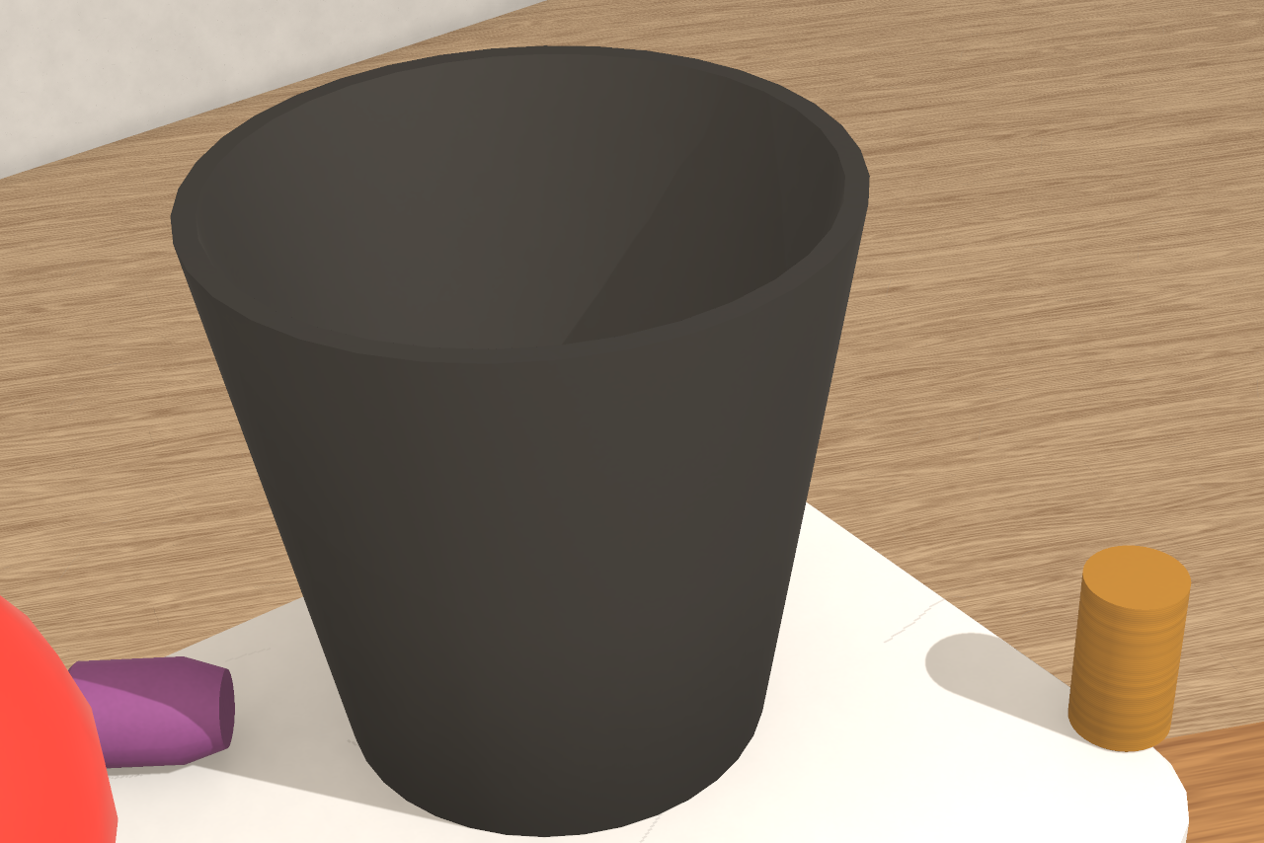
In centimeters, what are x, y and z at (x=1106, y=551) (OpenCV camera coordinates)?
(6.5, 1.8, 28.0)

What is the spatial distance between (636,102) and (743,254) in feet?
0.086

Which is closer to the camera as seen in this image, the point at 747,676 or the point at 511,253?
the point at 747,676

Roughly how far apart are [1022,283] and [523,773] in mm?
2638

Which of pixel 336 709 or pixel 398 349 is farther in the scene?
pixel 336 709

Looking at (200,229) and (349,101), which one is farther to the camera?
(349,101)

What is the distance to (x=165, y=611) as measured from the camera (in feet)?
7.497

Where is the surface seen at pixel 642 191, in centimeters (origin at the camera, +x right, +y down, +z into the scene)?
(0.1, -3.3, 29.2)

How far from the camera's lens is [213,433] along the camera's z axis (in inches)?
101.83

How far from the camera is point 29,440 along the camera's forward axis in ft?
8.492

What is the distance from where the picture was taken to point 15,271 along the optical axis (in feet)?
9.731

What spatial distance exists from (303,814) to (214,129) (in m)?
3.184

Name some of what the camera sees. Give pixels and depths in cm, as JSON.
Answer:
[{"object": "cap", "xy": [1128, 647], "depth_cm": 27.3}]

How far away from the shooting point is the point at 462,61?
286 mm

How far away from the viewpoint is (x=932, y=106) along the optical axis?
3330 millimetres

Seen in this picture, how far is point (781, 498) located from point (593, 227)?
6.2 centimetres

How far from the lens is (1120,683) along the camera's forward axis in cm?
27.7

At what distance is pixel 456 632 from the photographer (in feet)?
0.813
